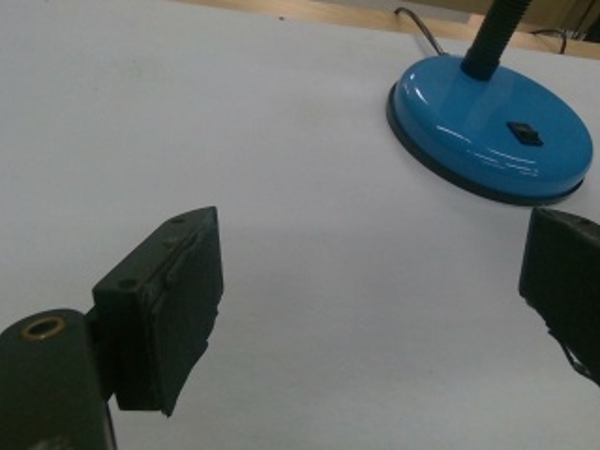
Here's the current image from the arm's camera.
What's the camera depth reading for the spot at pixel (x=338, y=29) in millimetres? Just the number.
360

Tell me: the spot at pixel (x=233, y=115) or the spot at pixel (x=552, y=319), which is nearer the camera?
spot at pixel (x=552, y=319)

what is distance between the spot at pixel (x=233, y=115) and the spot at pixel (x=552, y=319)
Measure in millimetres. Just the number.
207

Estimate the camera's range to the spot at pixel (x=370, y=38). Measure in millimetres. Just the number.
358

Tell me the distance from the viewpoint to the spot at pixel (x=47, y=278). Measure in millimetres. Just the number.
159

camera to the spot at pixel (x=405, y=368) distance pls
Measure in millimetres. Just the number.
156

